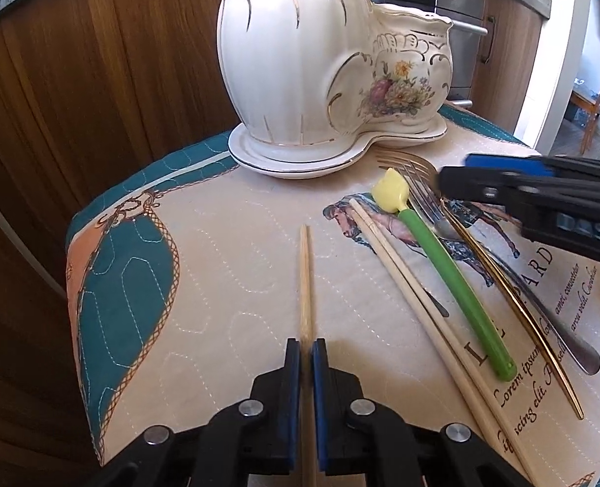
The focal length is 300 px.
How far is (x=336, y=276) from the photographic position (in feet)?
0.497

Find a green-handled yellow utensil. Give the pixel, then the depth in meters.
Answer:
[450, 279], 0.137 meters

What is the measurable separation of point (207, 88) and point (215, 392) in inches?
16.45

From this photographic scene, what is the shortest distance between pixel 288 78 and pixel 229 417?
14.7 centimetres

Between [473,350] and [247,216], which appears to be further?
[247,216]

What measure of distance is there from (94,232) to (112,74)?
0.273 metres

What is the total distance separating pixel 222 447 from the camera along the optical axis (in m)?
0.058

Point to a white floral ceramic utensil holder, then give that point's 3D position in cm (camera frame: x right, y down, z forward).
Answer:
(307, 67), at (0.4, -8.8, 13.3)

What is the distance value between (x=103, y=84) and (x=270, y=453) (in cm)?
44.3

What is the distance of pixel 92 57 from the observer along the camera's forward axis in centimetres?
26.7

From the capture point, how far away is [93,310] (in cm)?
13.7

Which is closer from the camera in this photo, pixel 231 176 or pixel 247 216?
pixel 247 216

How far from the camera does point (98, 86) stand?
0.299 metres

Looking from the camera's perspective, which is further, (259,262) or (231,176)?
(231,176)

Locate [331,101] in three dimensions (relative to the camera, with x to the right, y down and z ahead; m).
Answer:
(0.017, -0.078, 0.152)

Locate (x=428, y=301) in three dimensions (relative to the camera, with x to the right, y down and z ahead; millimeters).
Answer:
(64, 28, 139)

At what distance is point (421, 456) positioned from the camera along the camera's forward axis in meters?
0.059

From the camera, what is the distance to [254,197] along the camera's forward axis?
0.631ft

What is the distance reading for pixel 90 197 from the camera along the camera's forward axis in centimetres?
39.0

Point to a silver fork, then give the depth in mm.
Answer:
(421, 185), 180 mm

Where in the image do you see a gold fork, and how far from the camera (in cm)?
(524, 308), 13.0 cm

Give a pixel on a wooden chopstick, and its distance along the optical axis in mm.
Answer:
(306, 269), 155 mm
